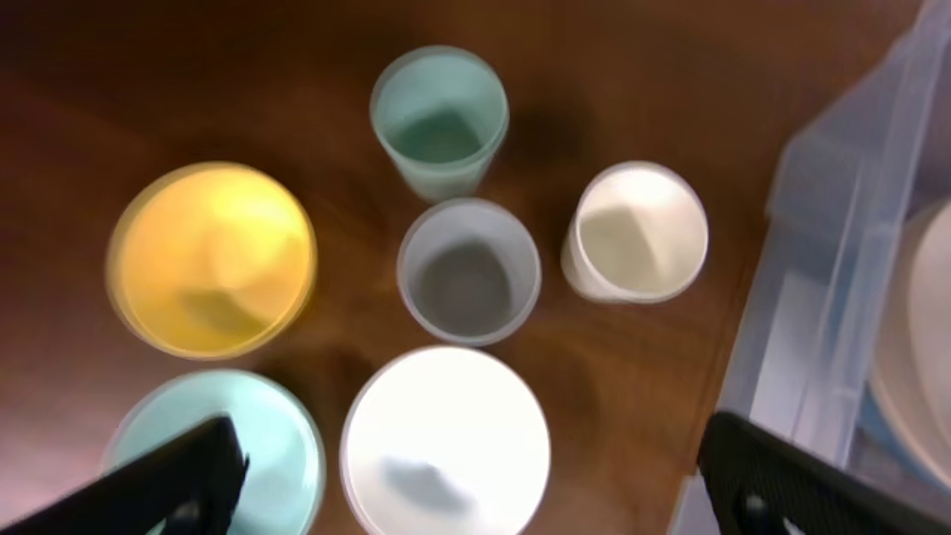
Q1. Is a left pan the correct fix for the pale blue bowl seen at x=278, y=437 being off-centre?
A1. yes

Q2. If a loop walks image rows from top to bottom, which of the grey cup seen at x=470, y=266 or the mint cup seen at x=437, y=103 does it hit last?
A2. the grey cup

